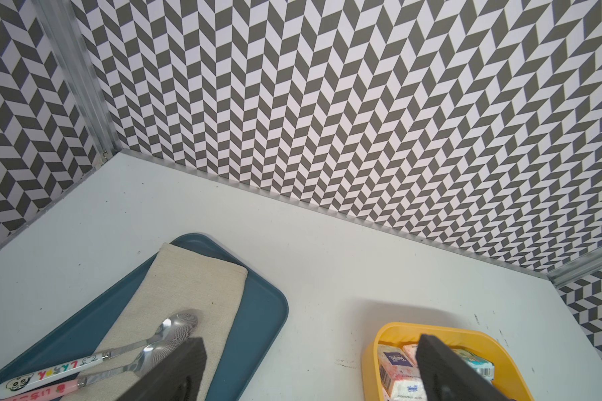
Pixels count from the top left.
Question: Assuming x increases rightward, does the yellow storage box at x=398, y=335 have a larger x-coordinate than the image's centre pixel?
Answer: yes

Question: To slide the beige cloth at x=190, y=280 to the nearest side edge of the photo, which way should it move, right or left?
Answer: left

